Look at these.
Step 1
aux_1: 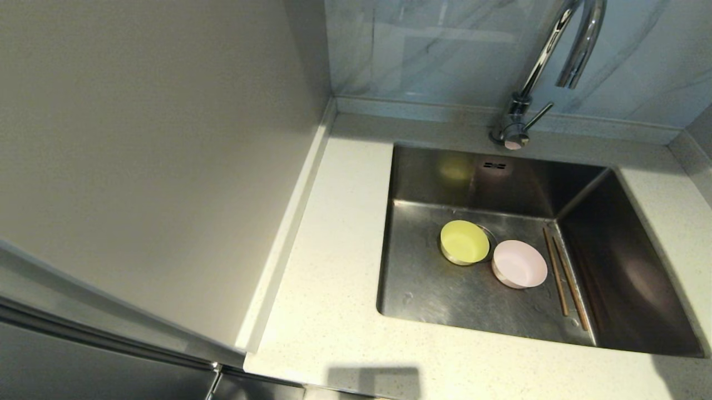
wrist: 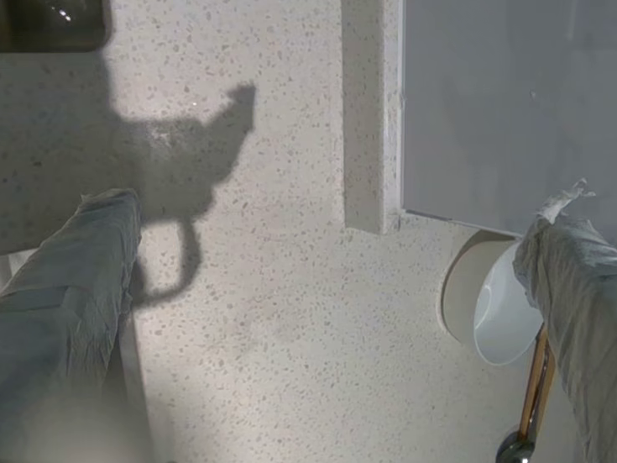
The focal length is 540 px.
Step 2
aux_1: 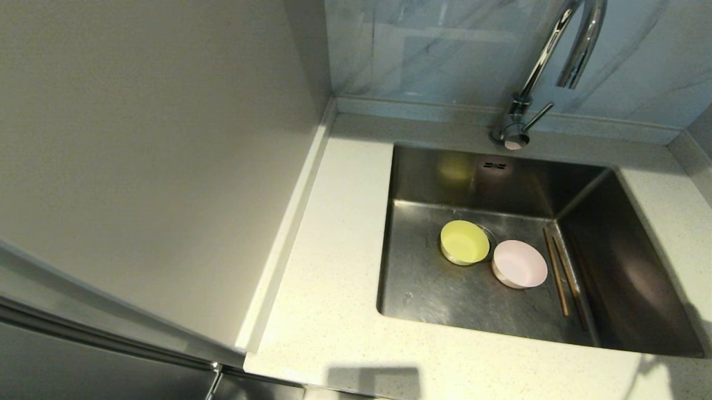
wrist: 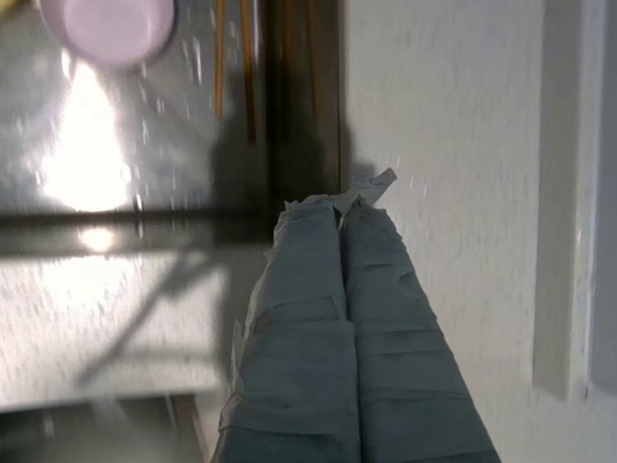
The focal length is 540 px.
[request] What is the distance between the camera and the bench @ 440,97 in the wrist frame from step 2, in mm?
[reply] ~407mm.
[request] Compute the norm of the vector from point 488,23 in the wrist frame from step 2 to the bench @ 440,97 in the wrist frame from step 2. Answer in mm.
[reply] ~67mm.
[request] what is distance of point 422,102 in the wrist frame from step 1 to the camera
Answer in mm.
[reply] ~349mm.
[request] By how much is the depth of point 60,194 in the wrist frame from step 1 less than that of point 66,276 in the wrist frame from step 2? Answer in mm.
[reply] 66mm.
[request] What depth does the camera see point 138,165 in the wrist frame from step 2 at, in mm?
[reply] ~560mm.
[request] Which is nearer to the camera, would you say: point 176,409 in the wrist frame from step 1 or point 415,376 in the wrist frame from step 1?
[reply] Point 176,409 in the wrist frame from step 1.
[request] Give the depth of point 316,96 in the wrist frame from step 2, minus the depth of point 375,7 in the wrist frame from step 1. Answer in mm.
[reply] 98mm.
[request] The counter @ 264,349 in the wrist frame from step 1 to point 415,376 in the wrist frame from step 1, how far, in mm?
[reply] ~171mm.
